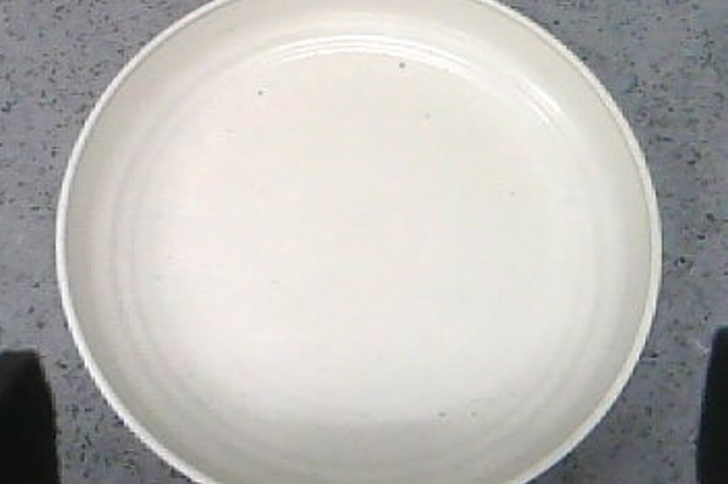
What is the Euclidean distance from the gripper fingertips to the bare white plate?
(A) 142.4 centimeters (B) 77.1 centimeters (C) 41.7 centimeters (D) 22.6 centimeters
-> D
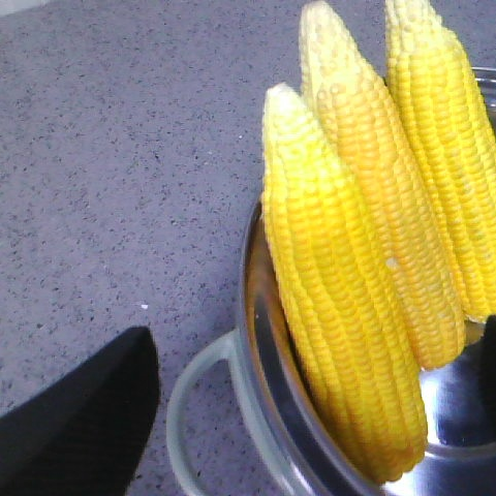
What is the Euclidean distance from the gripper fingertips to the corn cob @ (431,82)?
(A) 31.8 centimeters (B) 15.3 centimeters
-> B
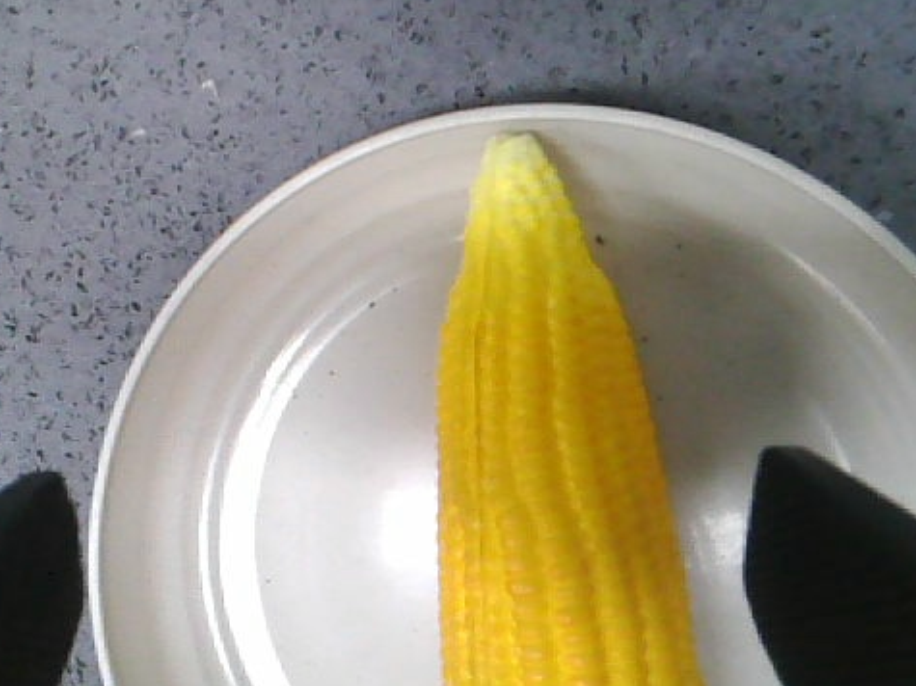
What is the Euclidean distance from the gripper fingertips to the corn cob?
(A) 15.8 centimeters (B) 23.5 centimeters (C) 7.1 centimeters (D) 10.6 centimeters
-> C
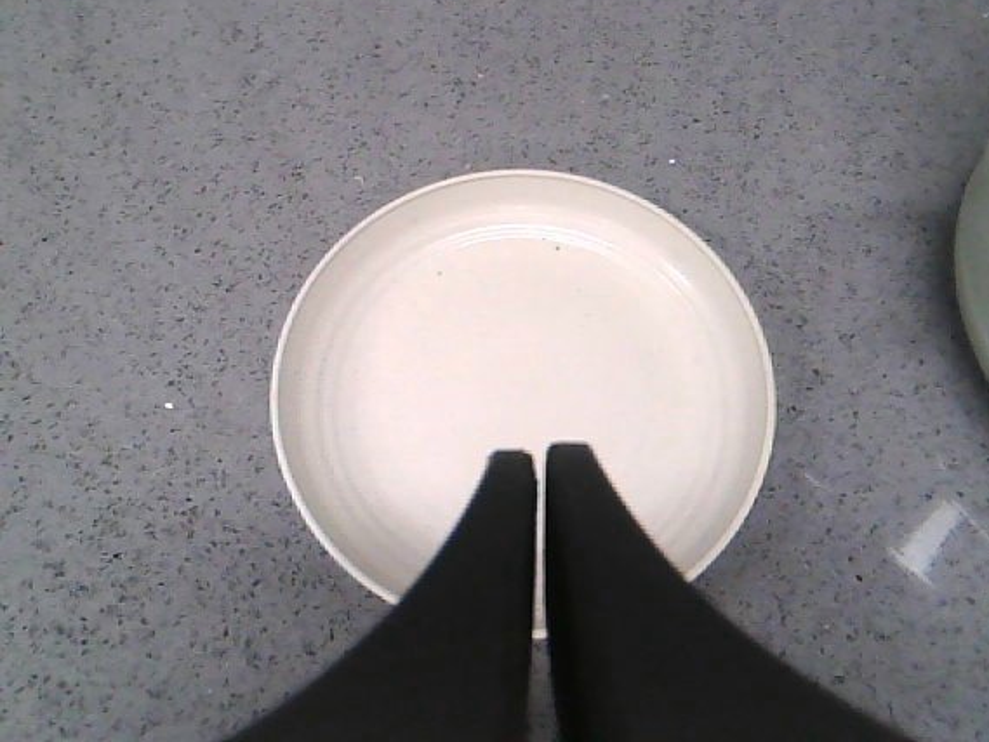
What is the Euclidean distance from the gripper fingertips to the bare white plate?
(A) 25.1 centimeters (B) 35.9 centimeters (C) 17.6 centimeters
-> A
